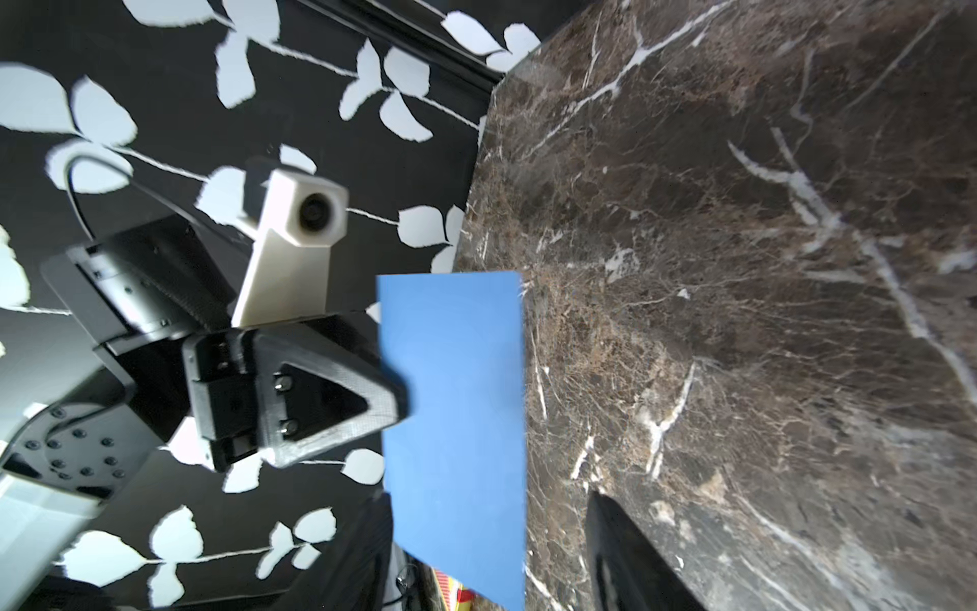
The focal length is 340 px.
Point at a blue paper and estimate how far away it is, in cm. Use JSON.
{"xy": [453, 316], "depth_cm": 13.1}
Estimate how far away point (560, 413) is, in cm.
29.8
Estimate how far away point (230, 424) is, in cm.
15.6
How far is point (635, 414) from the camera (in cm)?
23.0
